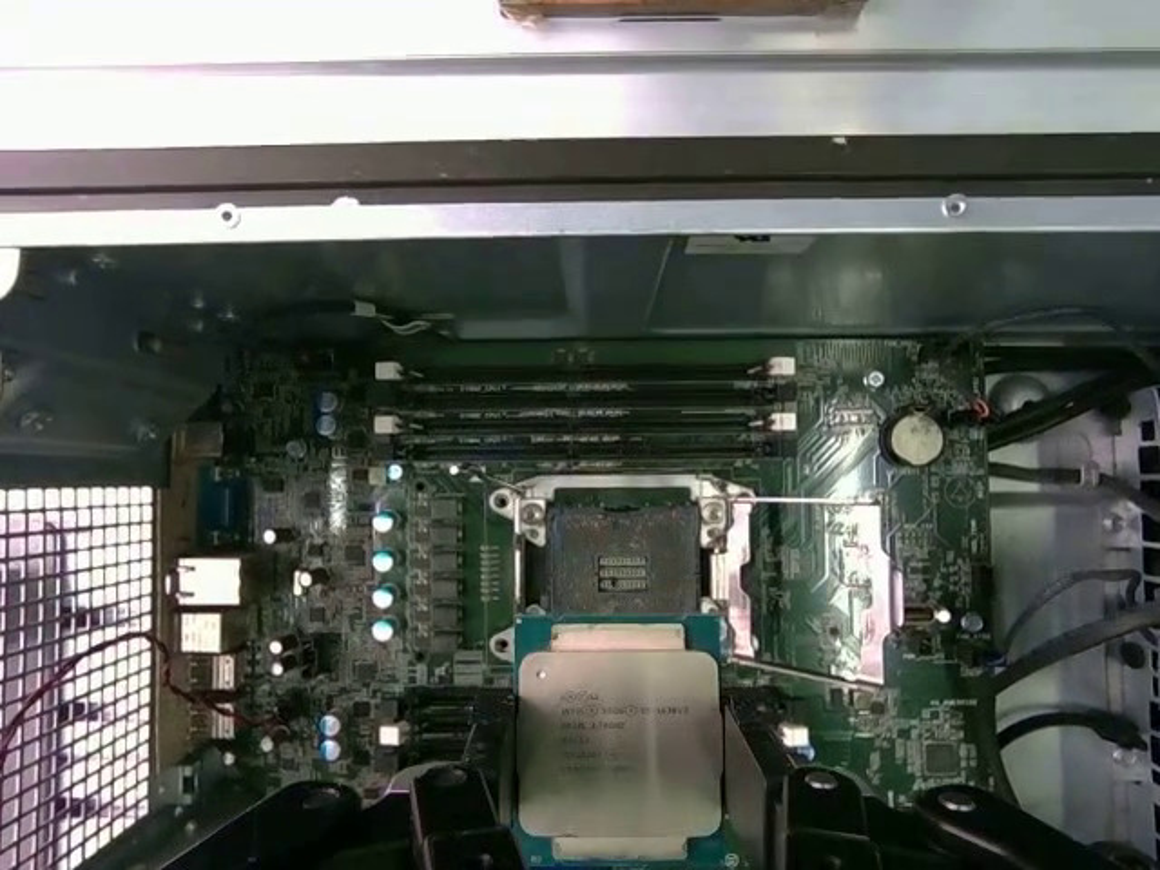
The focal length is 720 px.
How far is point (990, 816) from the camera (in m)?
0.101
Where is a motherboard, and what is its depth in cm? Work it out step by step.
Position in the image: (417, 499)
Edge pixels: (178, 567), (988, 573)
Size in pixels = sqrt((988 - 178)**2 + (573 - 567)**2) = 810 px
True size ~ 29.9 cm
Distance = focal length * true size / size in pixels = 720 * 29.9 / 810 = 26.6 cm
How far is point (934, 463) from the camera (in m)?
0.279
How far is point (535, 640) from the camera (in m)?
0.156
